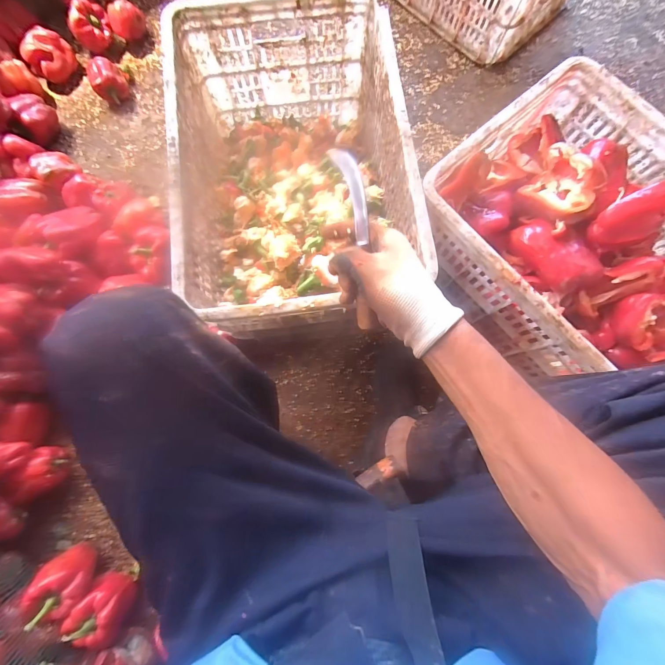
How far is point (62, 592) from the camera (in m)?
0.593
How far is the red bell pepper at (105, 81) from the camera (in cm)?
83.7
